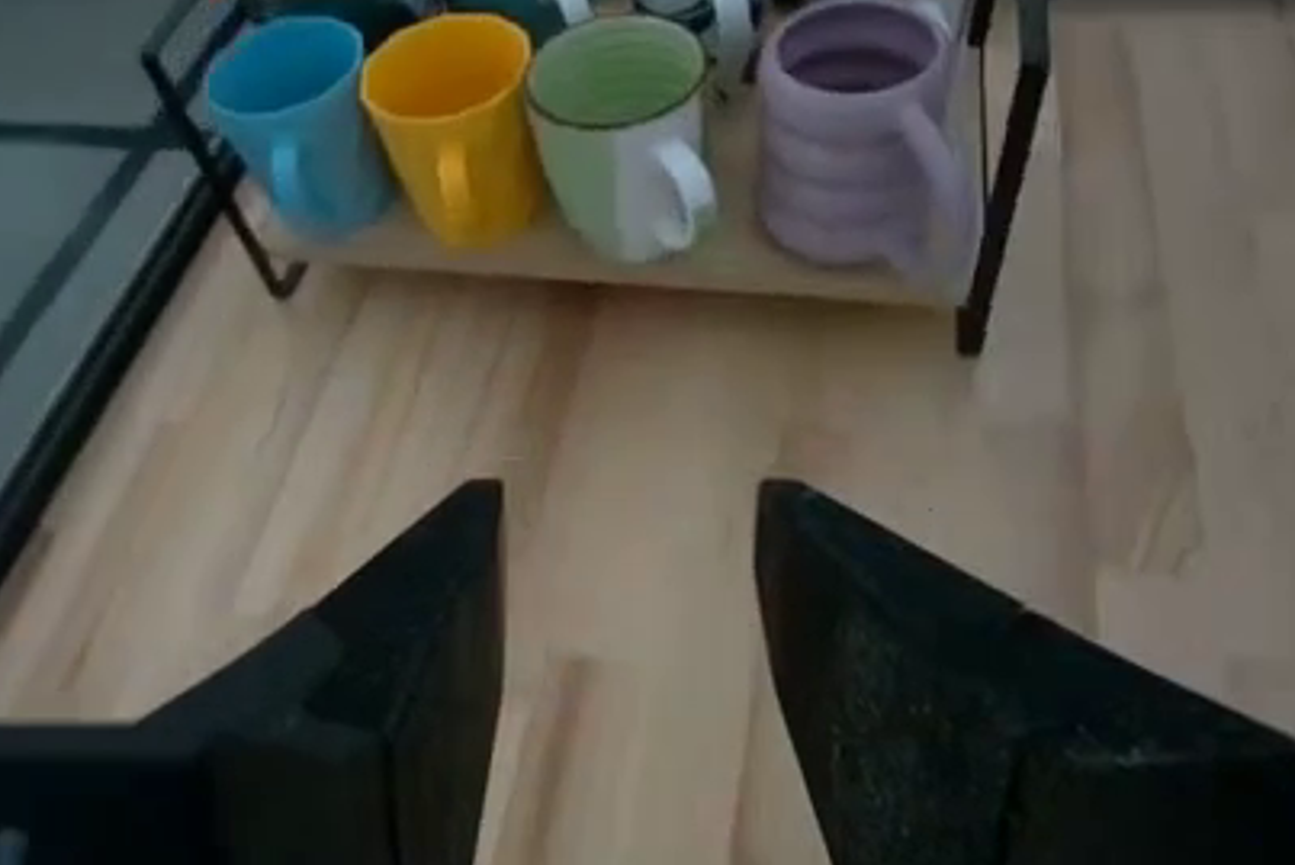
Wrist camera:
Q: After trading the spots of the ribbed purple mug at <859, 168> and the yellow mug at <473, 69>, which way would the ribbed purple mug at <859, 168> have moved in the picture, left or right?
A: Left.
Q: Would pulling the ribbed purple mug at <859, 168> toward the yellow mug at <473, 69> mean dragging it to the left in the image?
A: Yes.
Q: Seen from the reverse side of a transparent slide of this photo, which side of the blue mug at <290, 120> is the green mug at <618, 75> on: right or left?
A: Left.
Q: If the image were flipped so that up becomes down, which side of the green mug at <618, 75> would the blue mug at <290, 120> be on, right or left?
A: Left.
